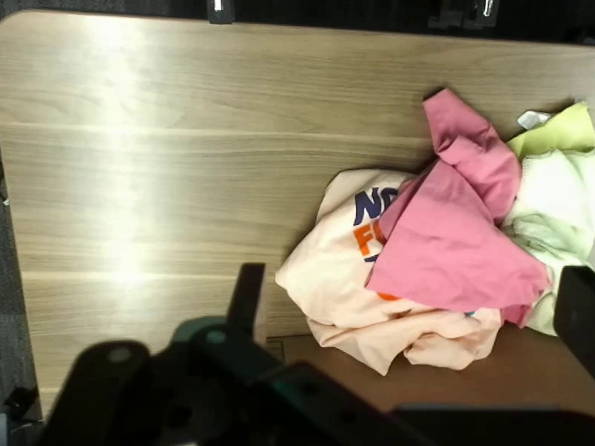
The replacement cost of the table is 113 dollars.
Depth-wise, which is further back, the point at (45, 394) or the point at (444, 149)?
the point at (45, 394)
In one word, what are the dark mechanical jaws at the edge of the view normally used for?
Gripping
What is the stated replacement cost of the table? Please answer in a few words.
113 dollars
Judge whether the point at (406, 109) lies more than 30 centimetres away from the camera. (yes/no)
yes
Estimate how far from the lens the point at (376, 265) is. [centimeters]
57.8 centimetres
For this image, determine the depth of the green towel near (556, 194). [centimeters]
57.6 centimetres
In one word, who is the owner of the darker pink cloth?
Unknown
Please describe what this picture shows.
The picture shows a pile of crumpled fabric items in pink, peach and light green on a wood-grain surface, with dark gripper parts visible at the edges.
